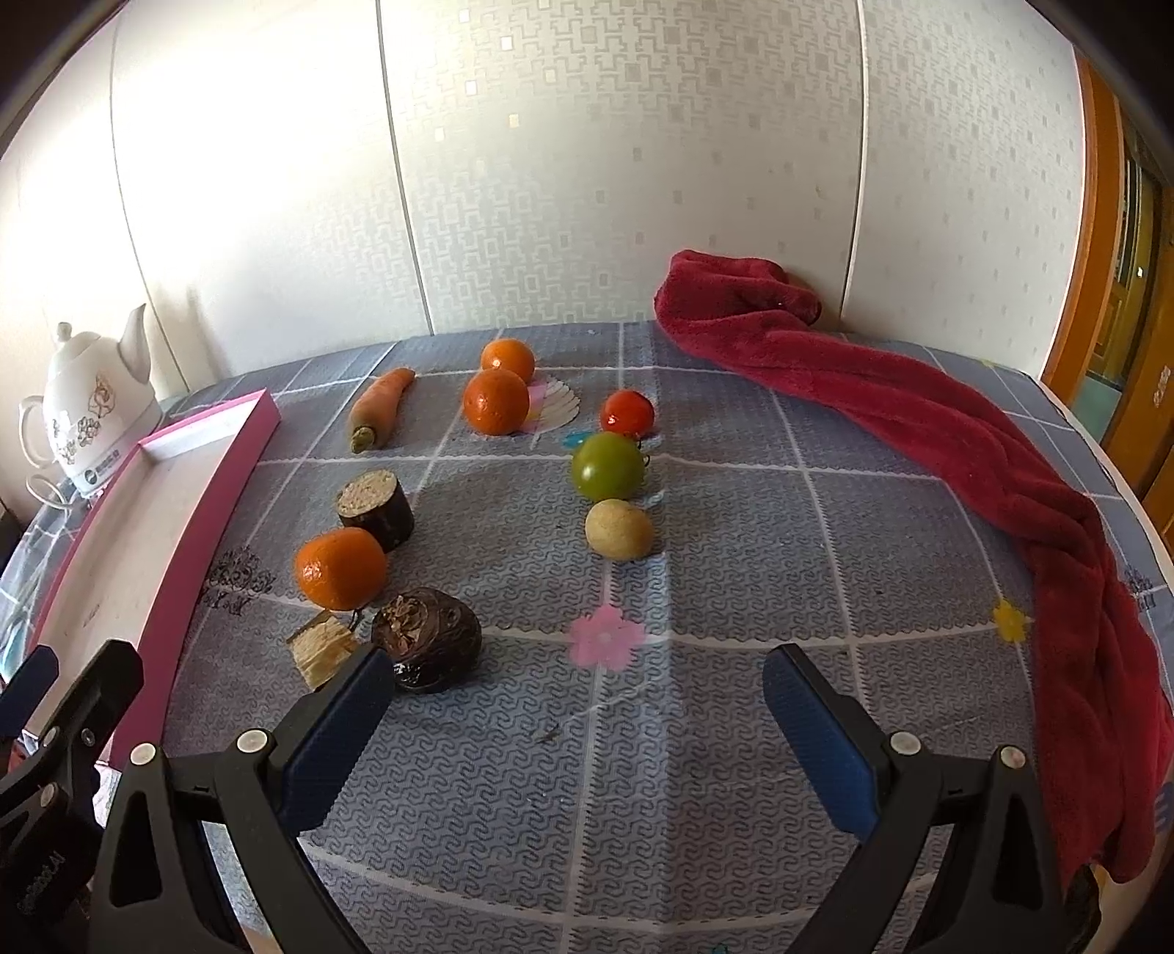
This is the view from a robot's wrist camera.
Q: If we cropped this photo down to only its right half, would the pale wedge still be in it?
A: no
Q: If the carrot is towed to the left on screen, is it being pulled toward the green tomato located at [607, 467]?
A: no
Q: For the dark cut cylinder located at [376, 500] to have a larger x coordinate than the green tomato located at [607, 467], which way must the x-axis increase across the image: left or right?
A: left
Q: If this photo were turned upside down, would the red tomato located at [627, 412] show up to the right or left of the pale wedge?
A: left
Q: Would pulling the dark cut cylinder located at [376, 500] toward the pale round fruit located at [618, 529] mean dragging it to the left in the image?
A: no
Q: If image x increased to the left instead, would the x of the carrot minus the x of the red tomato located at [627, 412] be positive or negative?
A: positive
